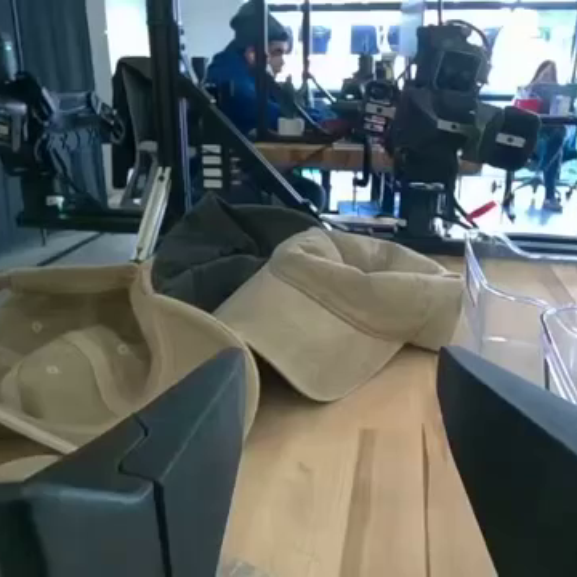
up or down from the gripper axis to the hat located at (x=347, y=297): down
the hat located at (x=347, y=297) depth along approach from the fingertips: 0.340 m
